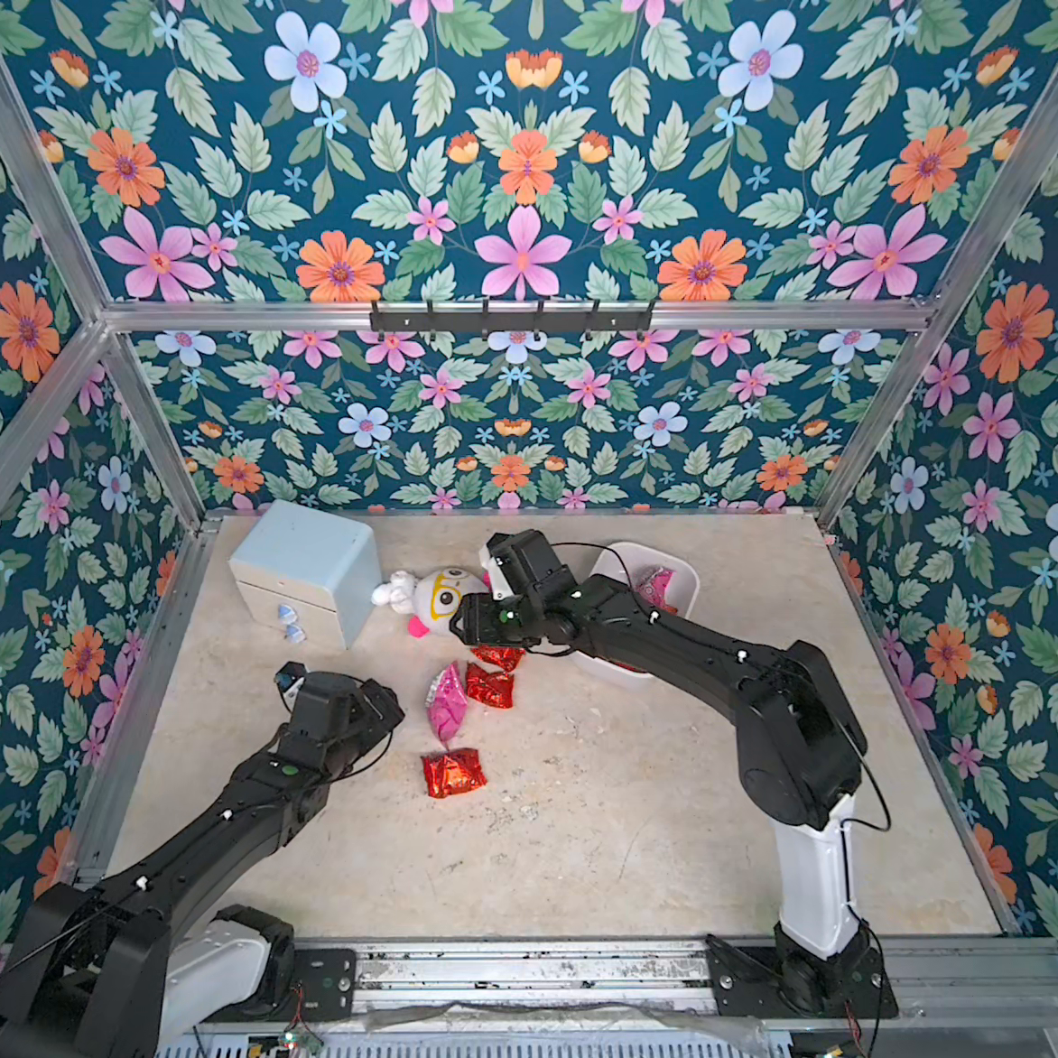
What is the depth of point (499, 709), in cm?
96.8
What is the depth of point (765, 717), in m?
0.508
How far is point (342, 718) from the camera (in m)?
0.704
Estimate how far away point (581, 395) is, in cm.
108.2
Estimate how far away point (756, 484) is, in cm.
121.8
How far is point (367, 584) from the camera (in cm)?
106.3
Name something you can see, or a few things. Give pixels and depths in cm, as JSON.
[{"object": "small white plush bunny", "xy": [396, 590], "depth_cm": 105.7}]
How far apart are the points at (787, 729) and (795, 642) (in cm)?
8.0
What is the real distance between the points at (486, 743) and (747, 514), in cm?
67.6
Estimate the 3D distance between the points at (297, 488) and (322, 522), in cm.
26.1
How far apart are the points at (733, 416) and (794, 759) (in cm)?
74.4
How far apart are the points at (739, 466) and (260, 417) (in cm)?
83.8
